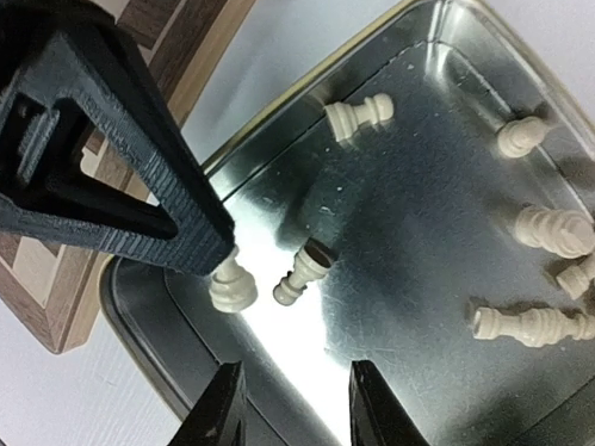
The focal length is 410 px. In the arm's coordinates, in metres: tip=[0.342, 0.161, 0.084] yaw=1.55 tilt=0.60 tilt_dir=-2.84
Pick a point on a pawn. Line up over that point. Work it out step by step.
Pawn: pixel (347, 117)
Where the gripper would land: (338, 305)
Offset right in the picture ≈ 0.007 m
Offset up in the picture ≈ 0.081 m
Picture right, in the arm's axes = (cos(yaw), sin(yaw)) = (cos(1.55), sin(1.55)) = (0.021, 1.000)
Picture up, in the arm's axes = (-sin(yaw), cos(yaw)) = (-1.000, 0.021)
Move = offset right × picture right + offset up × picture up = 0.007 × (0.021, 1.000) + 0.081 × (-1.000, 0.021) = (-0.081, 0.009) m
Target = tip + move = (0.342, 0.161) + (-0.081, 0.009) = (0.261, 0.170) m
Length of the move = √((-0.081)² + 0.009²) = 0.081 m
Lined up before moving (within 0.02 m)? 0.081 ≥ 0.02, so no
